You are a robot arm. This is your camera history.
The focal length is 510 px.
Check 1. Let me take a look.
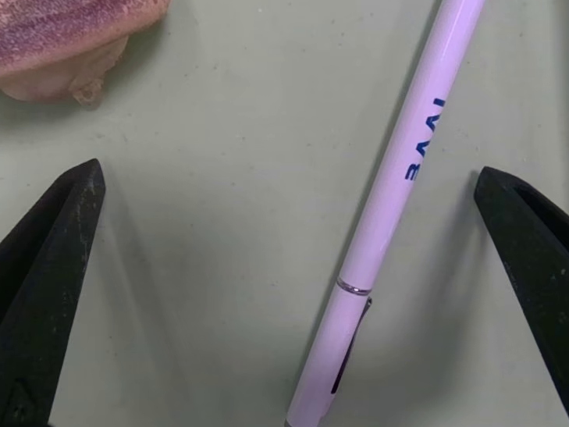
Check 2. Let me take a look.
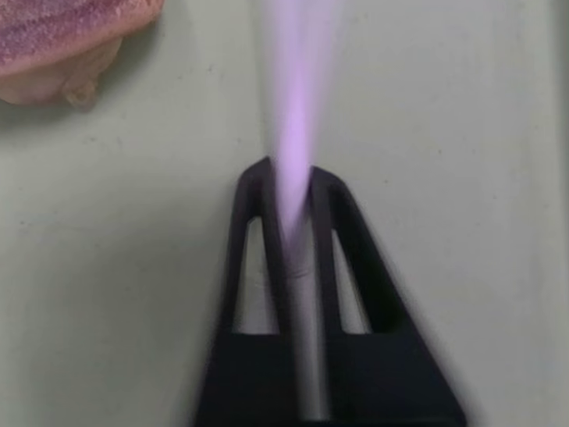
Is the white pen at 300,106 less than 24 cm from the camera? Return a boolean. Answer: true
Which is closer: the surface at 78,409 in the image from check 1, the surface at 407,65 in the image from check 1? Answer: the surface at 407,65 in the image from check 1
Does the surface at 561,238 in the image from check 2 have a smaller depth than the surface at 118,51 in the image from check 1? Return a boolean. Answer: false
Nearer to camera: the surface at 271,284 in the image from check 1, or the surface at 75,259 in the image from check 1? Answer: the surface at 75,259 in the image from check 1
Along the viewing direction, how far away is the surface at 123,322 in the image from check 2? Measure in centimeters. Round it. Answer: approx. 13 cm
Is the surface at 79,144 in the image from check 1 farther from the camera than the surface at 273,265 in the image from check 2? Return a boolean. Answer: true
